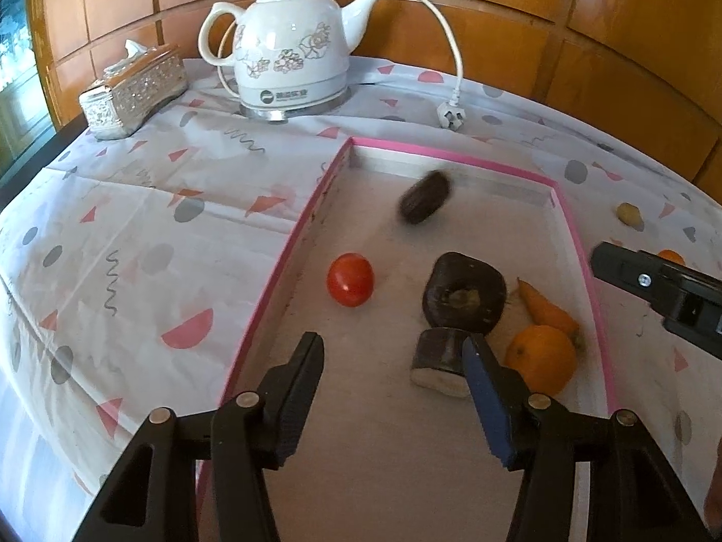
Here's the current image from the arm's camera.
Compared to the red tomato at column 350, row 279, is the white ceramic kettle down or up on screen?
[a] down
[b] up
[b]

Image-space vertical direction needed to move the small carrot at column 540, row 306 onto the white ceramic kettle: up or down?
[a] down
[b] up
[b]

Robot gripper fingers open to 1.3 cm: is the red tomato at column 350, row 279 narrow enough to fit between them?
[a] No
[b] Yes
[a]

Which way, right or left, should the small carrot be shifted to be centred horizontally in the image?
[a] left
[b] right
[a]

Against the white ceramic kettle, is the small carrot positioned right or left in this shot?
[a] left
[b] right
[b]

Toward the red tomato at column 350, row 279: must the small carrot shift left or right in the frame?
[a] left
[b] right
[a]

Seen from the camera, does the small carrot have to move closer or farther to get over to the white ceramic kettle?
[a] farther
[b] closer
[a]

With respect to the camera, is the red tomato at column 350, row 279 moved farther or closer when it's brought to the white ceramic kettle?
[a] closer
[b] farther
[b]

